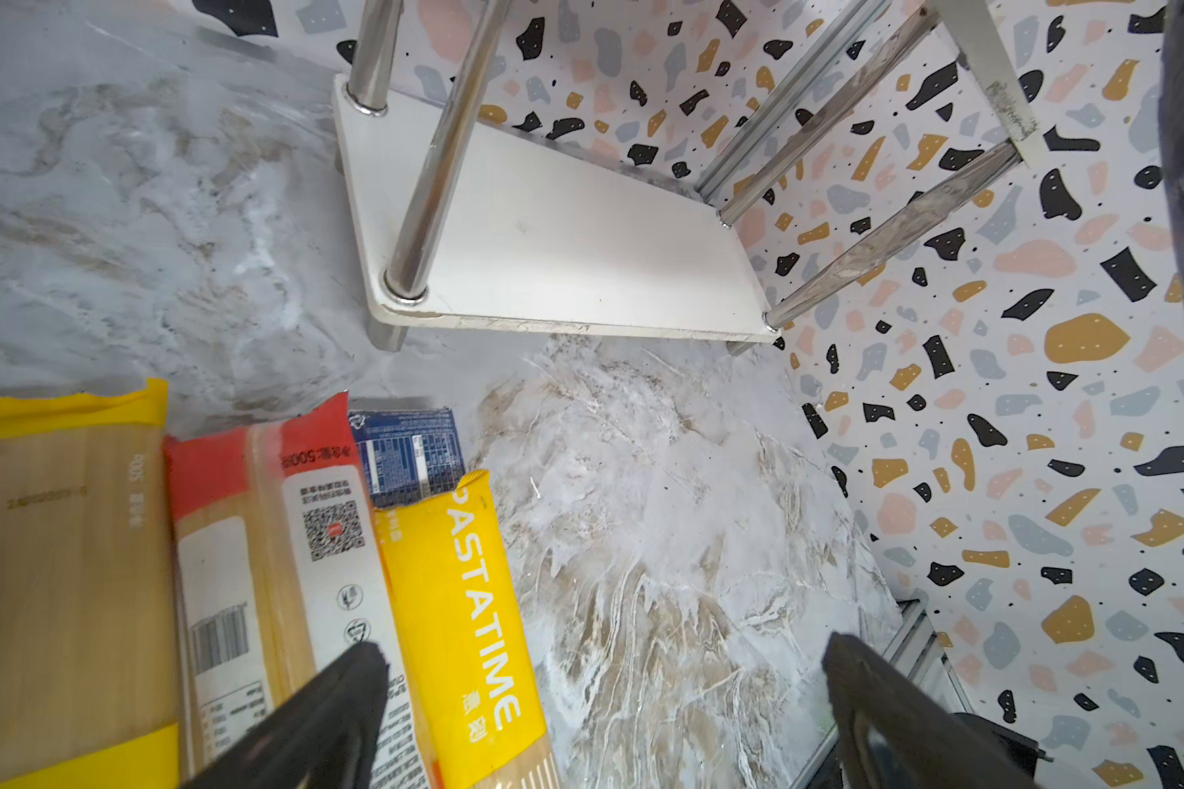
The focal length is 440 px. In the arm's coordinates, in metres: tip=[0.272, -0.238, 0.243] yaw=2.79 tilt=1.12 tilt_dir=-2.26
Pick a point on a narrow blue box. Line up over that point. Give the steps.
Narrow blue box: at (408, 451)
Spot straight below the gripper: (378, 695)
Gap right in the image ~ -0.020 m, ignoring height (the point only appears right of the landing spot because of the viewpoint)
Gap up in the image ~ 0.126 m
Image right, in the arm's axes = (cos(yaw), sin(yaw)) = (cos(2.79), sin(2.79)) = (-0.939, 0.344)
Image up, in the arm's axes = (-sin(yaw), cos(yaw)) = (-0.344, -0.939)
Move = gap right * image right + gap up * image up = -0.020 * (-0.939, 0.344) + 0.126 * (-0.344, -0.939) = (-0.025, -0.125) m
Goal = tip + move = (0.272, -0.238) + (-0.025, -0.125) = (0.247, -0.363) m
Length of the move = sqrt((-0.025)**2 + (-0.125)**2) = 0.127 m
Lined up to begin with (within 0.02 m)? 0.127 >= 0.02, so no
